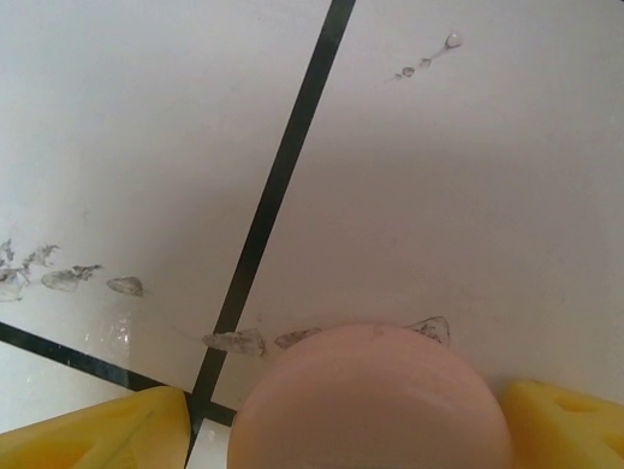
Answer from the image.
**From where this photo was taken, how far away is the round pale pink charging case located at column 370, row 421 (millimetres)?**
The depth is 74 mm.

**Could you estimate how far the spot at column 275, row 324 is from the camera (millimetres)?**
That's 92 mm.

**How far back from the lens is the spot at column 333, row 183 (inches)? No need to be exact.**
Roughly 3 in from the viewpoint.

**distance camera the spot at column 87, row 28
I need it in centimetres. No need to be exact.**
Estimated at 8 cm.

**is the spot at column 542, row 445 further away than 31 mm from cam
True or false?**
True.

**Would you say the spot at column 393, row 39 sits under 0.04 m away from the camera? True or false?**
False.

